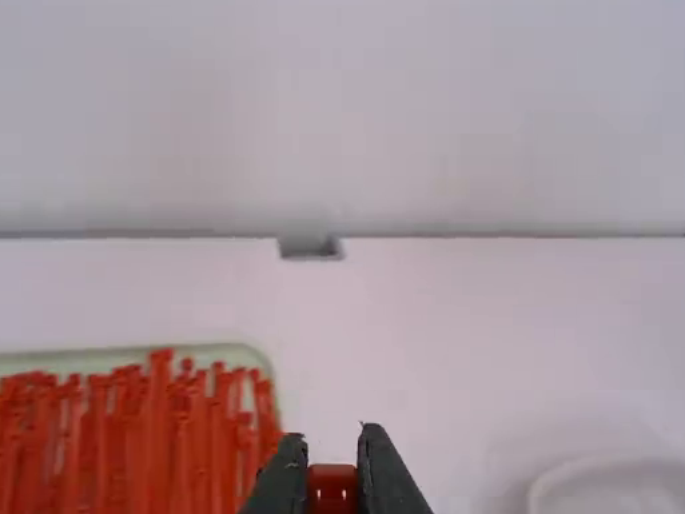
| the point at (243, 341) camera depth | 44.0 cm |
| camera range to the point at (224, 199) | 50.1 cm |
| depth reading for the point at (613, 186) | 62.7 cm |
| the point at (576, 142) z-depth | 55.4 cm |
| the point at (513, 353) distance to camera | 50.7 cm |
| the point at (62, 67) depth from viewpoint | 37.0 cm |
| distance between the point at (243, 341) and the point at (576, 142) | 39.9 cm |
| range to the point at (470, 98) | 47.7 cm |
